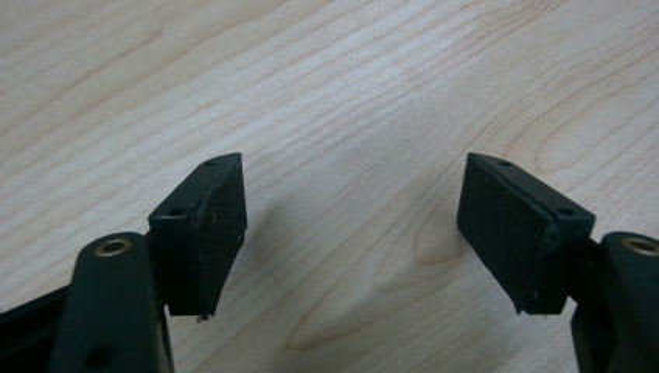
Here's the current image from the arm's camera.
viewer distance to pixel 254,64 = 5.3 inches
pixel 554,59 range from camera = 5.0 inches
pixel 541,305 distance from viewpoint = 2.9 inches
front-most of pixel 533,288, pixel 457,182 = pixel 533,288
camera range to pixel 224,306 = 4.3 inches
